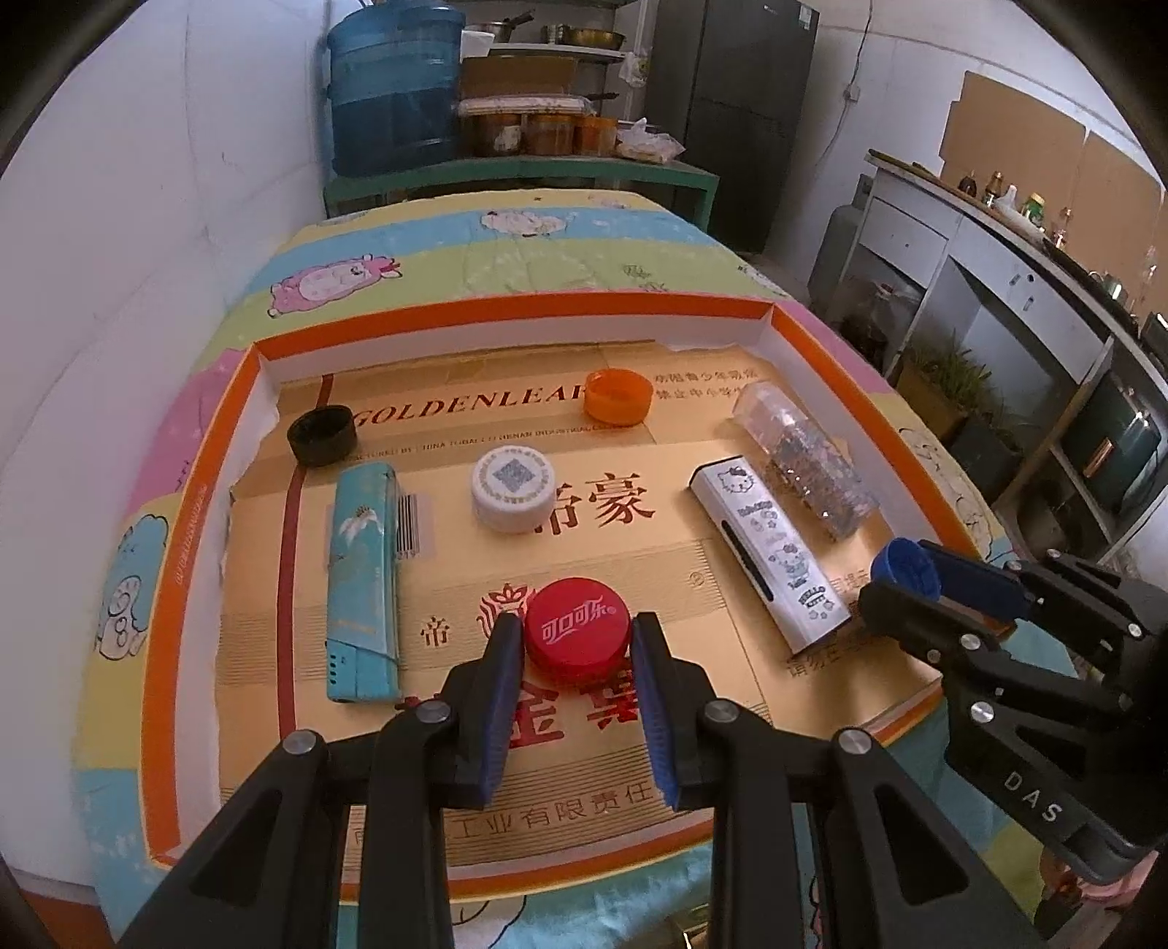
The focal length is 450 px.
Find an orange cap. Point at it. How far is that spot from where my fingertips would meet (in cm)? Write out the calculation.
Where the fingertips would meet: pixel (578, 627), depth ≈ 13.1 cm
Orange cap: pixel (618, 396), depth ≈ 19.1 cm
Forward = object depth - fingertip depth = 19.1 - 13.1 = 6.0 cm
Right of the fingertips ≈ 1.7 cm
Down from the fingertips ≈ -8.4 cm
Distance = √(forward² + right² + down²) = √(6.0² + 1.7² + (-8.4)²) = 10.5 cm
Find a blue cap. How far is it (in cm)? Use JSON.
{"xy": [906, 565], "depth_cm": 13.7}
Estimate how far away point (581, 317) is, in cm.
22.2
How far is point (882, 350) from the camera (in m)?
1.144
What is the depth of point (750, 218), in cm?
168.8
